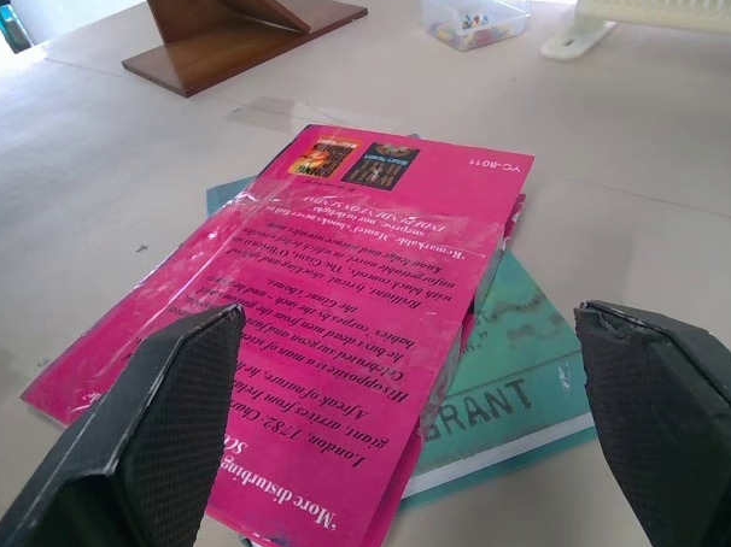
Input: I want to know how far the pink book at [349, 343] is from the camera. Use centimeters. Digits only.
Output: 19.5
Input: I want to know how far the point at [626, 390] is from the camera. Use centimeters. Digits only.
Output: 7.9
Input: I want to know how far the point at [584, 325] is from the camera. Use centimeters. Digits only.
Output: 9.7
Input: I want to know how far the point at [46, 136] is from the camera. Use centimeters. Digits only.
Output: 49.1
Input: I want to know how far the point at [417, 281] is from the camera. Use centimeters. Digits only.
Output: 21.7
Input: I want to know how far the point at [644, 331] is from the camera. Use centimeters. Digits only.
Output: 7.6
